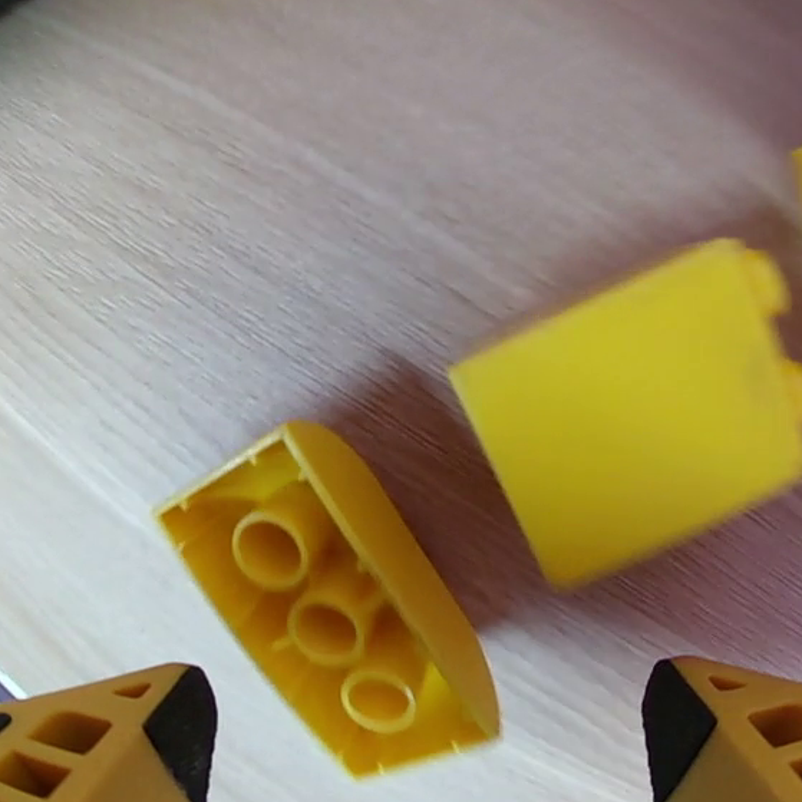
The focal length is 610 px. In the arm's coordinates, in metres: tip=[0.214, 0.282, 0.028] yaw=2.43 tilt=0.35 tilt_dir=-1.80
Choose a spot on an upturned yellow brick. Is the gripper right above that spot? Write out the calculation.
Upturned yellow brick: at (330, 601)
Where the gripper would land: (435, 689)
Gap right in the picture: about -0.016 m
Gap up in the picture: about 0.018 m
Picture right, in the arm's axes = (cos(yaw), sin(yaw)) = (cos(2.43), sin(2.43)) = (-0.757, 0.653)
Picture up, in the arm's axes = (-sin(yaw), cos(yaw)) = (-0.653, -0.757)
Move = gap right * picture right + gap up * picture up = -0.016 * (-0.757, 0.653) + 0.018 * (-0.653, -0.757) = (0.000, -0.024) m
New position = tip + move = (0.214, 0.282) + (0.000, -0.024) = (0.214, 0.258) m
Length of the move = sqrt(0.000^2 + (-0.024)^2) = 0.024 m
Lined up (within 0.02 m)? 0.024 >= 0.02, so no
